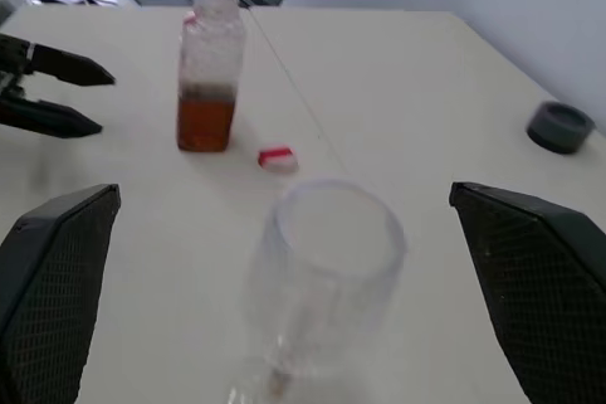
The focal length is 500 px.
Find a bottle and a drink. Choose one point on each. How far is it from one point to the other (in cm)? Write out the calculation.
Bottle: pixel (213, 35), depth ≈ 42.2 cm
Drink: pixel (205, 105), depth ≈ 46.6 cm
Gap in the image plane ≈ 5.6 cm
Depth gap = 46.6 - 42.2 = 4.4 cm
Total distance = √(gap in the image plane² + depth gap²) = √(5.6² + 4.4²) = 7.1 cm
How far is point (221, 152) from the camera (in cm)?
50.7
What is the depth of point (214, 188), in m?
0.468
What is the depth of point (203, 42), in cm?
42.4
